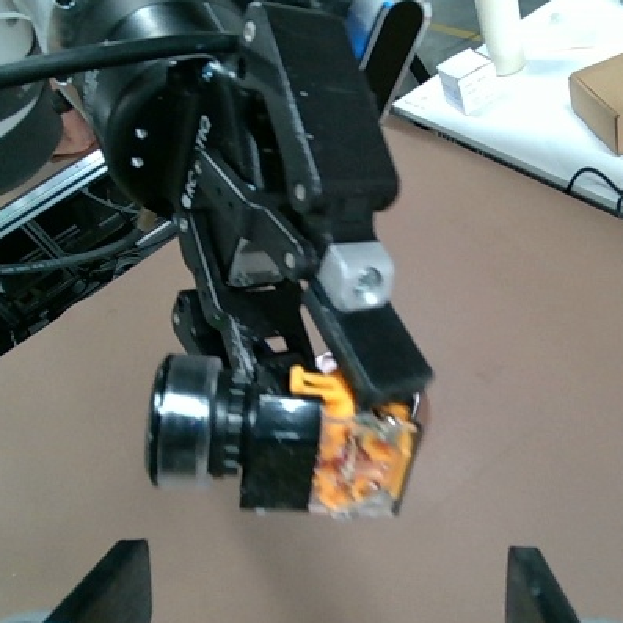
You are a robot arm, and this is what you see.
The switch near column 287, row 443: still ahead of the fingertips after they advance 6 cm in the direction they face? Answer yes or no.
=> No
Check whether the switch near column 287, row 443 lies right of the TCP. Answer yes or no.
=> No
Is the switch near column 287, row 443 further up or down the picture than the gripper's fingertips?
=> Up
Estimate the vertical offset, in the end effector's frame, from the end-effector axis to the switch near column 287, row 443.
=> Up by 2.4 cm
